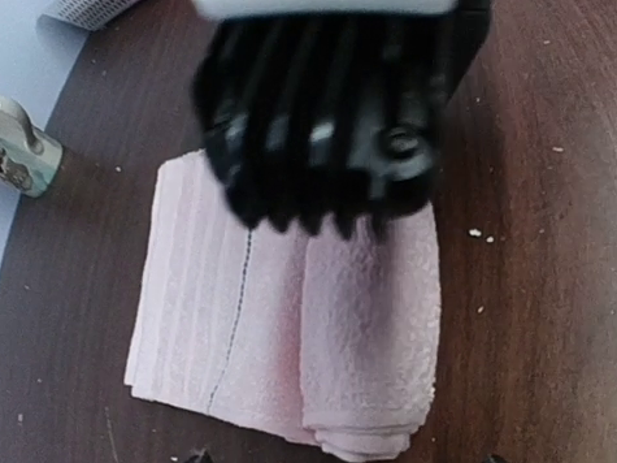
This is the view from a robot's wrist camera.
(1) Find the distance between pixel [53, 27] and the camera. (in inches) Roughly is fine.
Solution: 23
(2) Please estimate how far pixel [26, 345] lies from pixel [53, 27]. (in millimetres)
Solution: 522
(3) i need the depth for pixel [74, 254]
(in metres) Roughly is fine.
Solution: 0.35
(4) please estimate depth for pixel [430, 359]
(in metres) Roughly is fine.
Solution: 0.13
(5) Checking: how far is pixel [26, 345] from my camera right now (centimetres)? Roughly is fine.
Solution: 36
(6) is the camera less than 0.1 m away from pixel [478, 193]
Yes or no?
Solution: no
